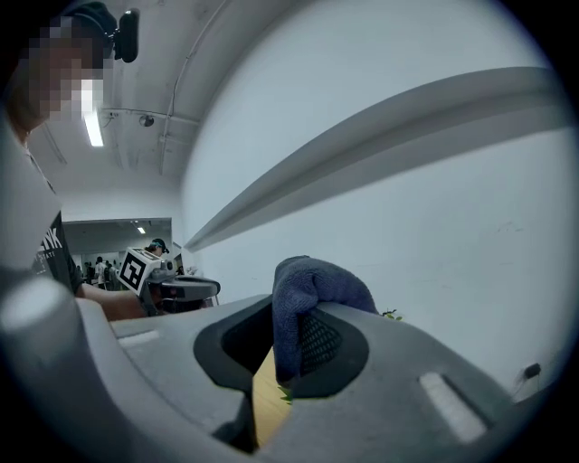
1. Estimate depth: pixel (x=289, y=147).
43.8 centimeters
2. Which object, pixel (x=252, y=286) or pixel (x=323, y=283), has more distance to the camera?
pixel (x=252, y=286)
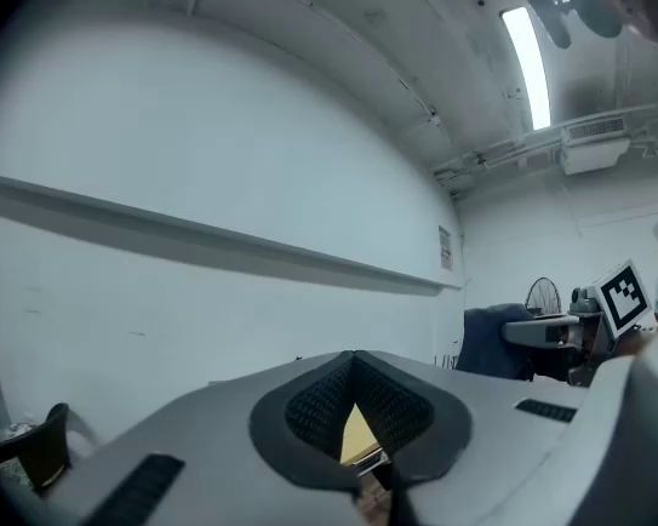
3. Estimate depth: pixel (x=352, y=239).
117.0 centimeters
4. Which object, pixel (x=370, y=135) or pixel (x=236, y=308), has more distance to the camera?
pixel (x=370, y=135)
